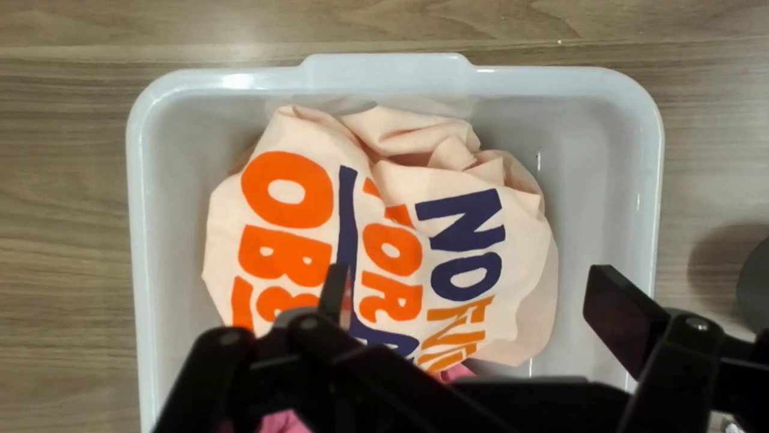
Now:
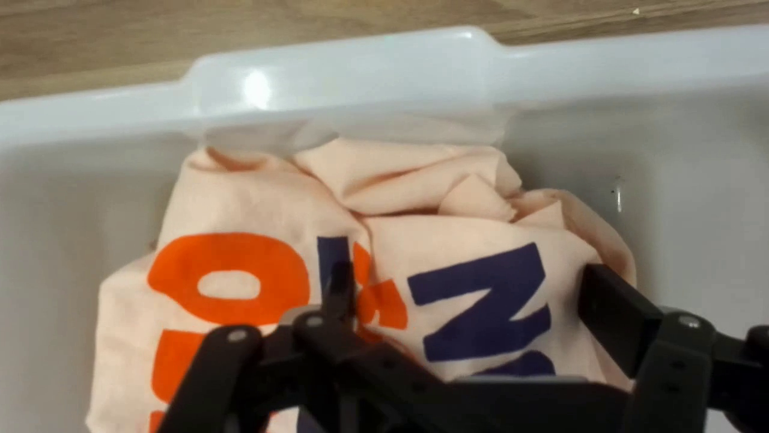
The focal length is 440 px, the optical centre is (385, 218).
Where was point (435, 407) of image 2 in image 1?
on the gripper
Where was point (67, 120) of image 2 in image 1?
[231, 83]
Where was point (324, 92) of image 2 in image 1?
[379, 80]
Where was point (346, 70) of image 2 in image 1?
[393, 70]
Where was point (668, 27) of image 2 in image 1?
[578, 54]
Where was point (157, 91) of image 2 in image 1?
[286, 71]
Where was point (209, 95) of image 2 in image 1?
[316, 76]
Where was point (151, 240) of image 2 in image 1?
[225, 169]
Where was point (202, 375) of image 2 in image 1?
on the gripper
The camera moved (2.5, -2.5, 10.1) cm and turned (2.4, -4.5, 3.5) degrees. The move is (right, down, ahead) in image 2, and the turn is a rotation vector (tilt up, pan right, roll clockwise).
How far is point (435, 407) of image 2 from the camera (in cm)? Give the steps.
Match in image 1: it moves with the camera, so can't triangulate
Depth by eye ≈ 7.8 cm
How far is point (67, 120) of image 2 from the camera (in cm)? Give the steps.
Match in image 1: (231, 83)
Lens distortion: small
With the camera's turn undone = (231, 83) rotated by (-2.4, 4.5, -3.5) degrees = (263, 114)
Disparity in x = 263 - 67 = 196 px
Pixels from centre = 263 - 385 = -122 px
Depth = (focal length * move right - pixels from centre * move ahead) / disparity = (440 * 2.5 - (-122) * 10.1) / 196 = (1100 - (-1232.2)) / 196 = 2332.2 / 196 = 11.9 cm
